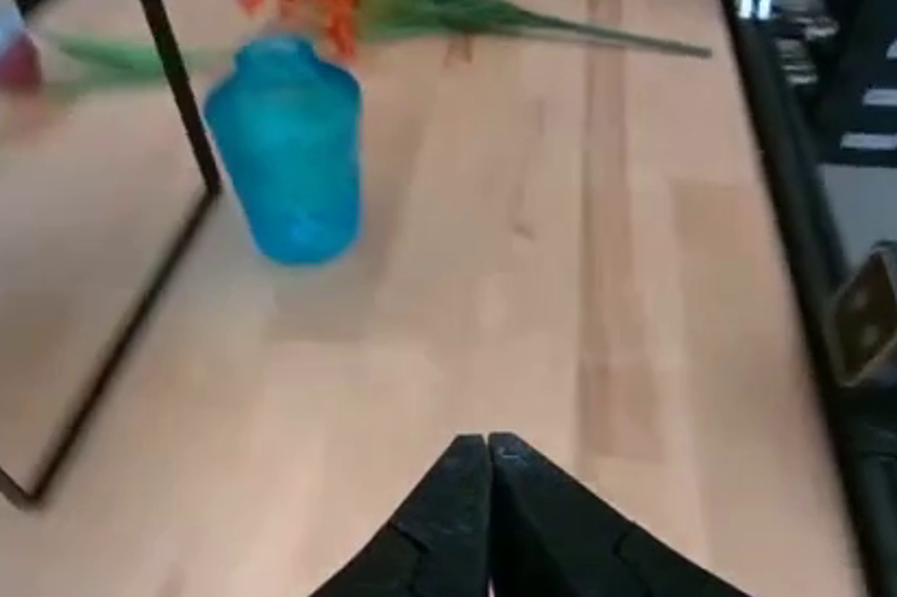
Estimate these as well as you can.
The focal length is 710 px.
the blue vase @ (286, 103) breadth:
63 millimetres
